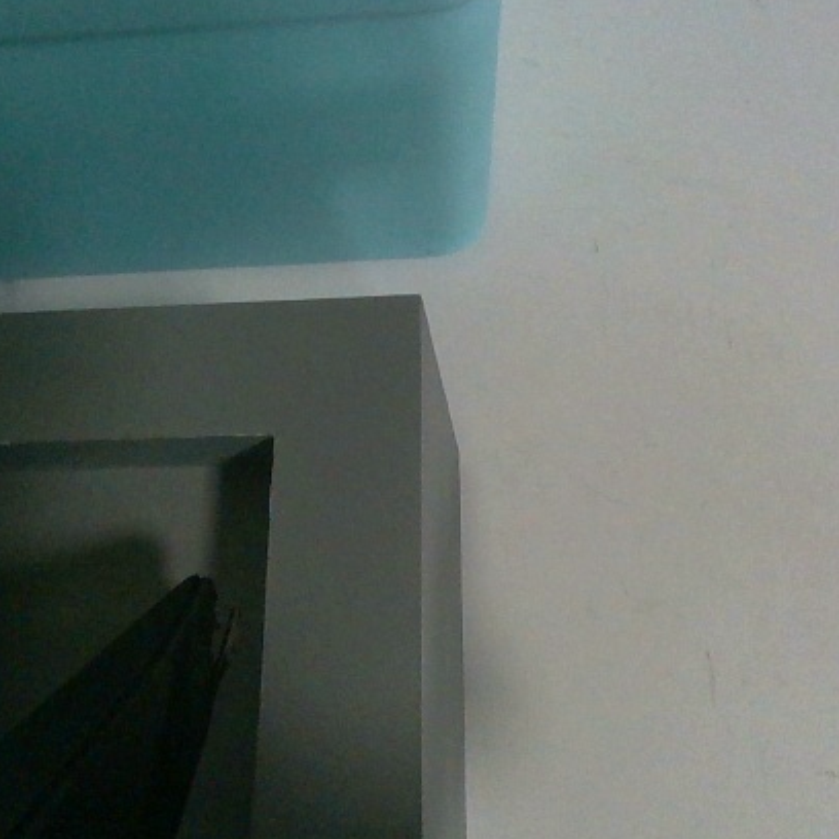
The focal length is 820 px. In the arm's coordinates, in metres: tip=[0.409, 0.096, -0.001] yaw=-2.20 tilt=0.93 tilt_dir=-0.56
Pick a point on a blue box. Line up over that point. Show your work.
Blue box: pixel (50, 83)
Spot straight below the gripper: (516, 657)
Gap right in the image ≈ -0.074 m
Gap up in the image ≈ 0.082 m
Image right, in the arm's axes = (cos(yaw), sin(yaw)) = (cos(-2.20), sin(-2.20)) = (-0.589, -0.808)
Image up, in the arm's axes = (-sin(yaw), cos(yaw)) = (0.808, -0.589)
Move = gap right · image right + gap up · image up = -0.074 · (-0.589, -0.808) + 0.082 · (0.808, -0.589) = (0.110, 0.011) m
Target = tip + move = (0.409, 0.096) + (0.110, 0.011) = (0.519, 0.107) m
Length of the move = √(0.110² + 0.011²) = 0.111 m
Lined up before the move (within 0.02 m)? 0.111 ≥ 0.02, so no
